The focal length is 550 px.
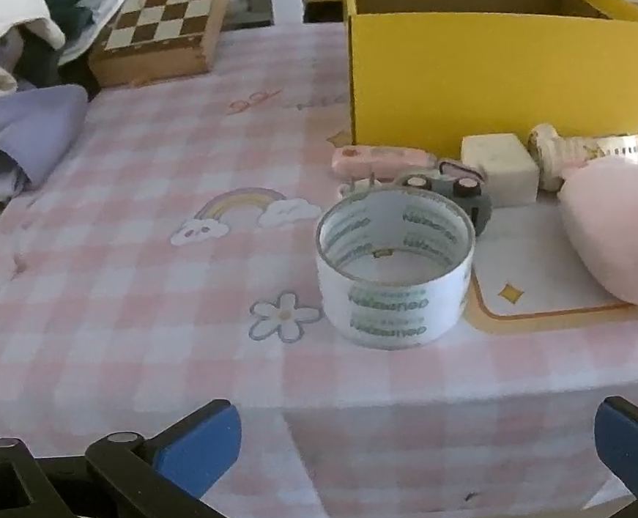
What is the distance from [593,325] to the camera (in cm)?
26.5

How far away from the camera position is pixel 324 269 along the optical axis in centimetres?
26.4

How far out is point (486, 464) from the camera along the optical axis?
27.5 cm

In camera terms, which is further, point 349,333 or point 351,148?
point 351,148

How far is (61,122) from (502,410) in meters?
0.434

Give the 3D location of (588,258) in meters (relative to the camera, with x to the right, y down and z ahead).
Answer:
(0.146, -0.001, 0.272)

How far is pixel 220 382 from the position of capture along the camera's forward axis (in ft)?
0.870

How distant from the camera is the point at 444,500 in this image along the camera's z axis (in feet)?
0.988

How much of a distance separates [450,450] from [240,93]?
0.402 metres

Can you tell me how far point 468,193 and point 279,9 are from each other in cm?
50.6

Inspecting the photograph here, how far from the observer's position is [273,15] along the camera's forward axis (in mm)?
688

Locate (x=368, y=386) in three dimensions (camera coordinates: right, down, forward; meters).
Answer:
(0.023, 0.061, 0.255)

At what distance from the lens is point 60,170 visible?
1.490 ft

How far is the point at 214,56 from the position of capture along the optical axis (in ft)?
2.049

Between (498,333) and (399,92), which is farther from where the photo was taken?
(399,92)

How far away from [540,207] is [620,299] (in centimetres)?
10.2

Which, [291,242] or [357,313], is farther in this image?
[291,242]

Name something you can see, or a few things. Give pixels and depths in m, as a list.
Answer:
- table (125, 220): 0.383 m
